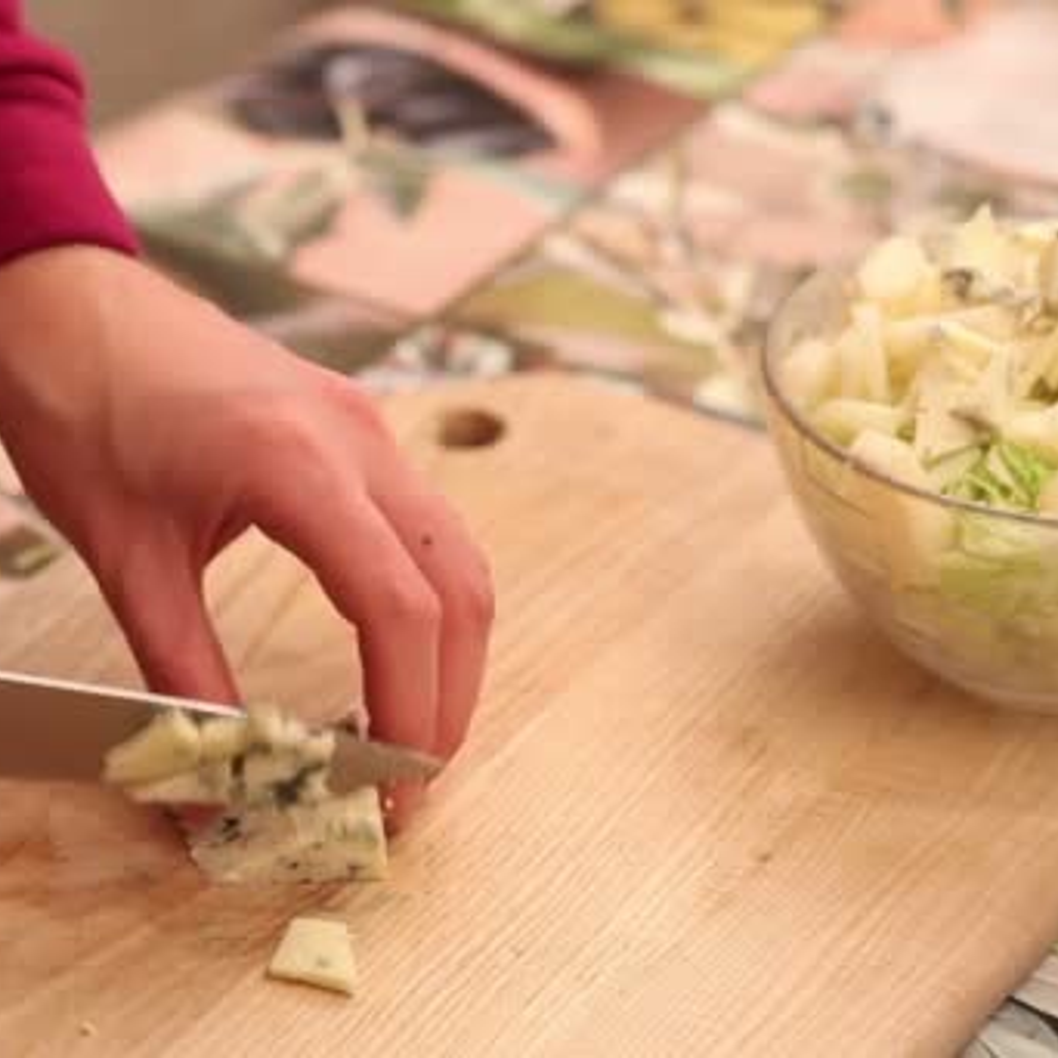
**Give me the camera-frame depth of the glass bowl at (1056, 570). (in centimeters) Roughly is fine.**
111 cm.

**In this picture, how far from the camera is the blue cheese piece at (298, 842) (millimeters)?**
I'd estimate 1095 mm.

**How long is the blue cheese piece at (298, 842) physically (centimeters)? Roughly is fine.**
It measures roughly 5 cm.

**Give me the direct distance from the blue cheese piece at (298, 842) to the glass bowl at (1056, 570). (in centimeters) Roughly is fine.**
Around 23 cm.

